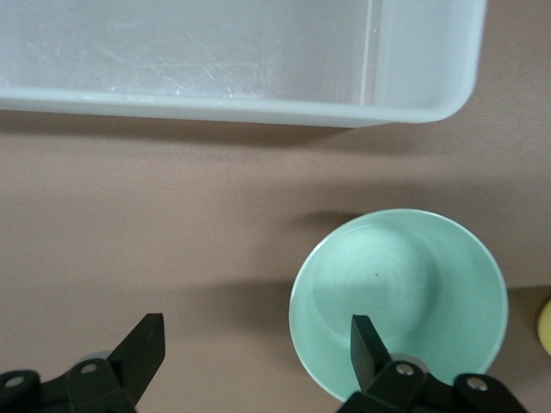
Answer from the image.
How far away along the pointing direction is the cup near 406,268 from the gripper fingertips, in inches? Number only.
2.5
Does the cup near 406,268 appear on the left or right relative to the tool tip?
right
